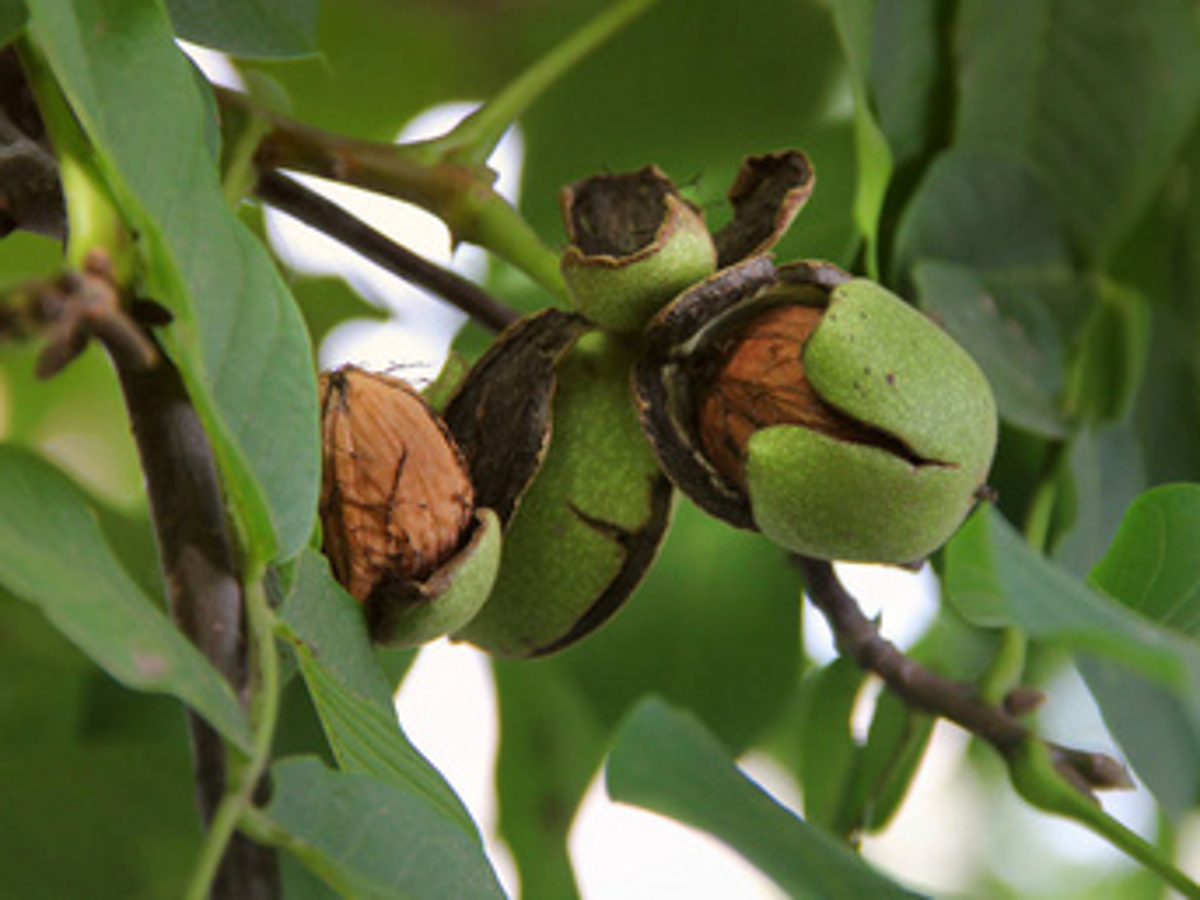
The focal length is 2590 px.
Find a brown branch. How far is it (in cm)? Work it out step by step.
Pixel: (942, 688)
Edge pixels: (795, 565), (1131, 786)
Apparent size = √((1131 − 795)² + (786 − 565)²) = 402 px
Real size ≈ 6.1 cm
Distance = focal length × real size / apparent size = 2590 × 6.1 / 402 = 39.3 cm
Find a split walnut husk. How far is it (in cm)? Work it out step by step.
Pixel: (400, 509)
Edge pixels: (355, 369), (442, 632)
Apparent size = √((442 − 355)² + (632 − 369)²) = 277 px
Real size ≈ 3.7 cm
Distance = focal length × real size / apparent size = 2590 × 3.7 / 277 = 34.6 cm
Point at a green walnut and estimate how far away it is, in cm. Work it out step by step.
Pixel: (816, 411)
Edge pixels: (645, 334), (984, 485)
Apparent size = √((984 − 645)² + (485 − 334)²) = 371 px
Real size ≈ 5.1 cm
Distance = focal length × real size / apparent size = 2590 × 5.1 / 371 = 35.6 cm
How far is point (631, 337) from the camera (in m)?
0.379
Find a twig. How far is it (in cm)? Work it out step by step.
Pixel: (407, 187)
Edge pixels: (218, 99), (558, 257)
Apparent size = √((558 − 218)² + (257 − 99)²) = 375 px
Real size ≈ 5.6 cm
Distance = focal length × real size / apparent size = 2590 × 5.6 / 375 = 38.7 cm
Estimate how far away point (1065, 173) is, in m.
0.448
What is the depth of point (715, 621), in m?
0.455
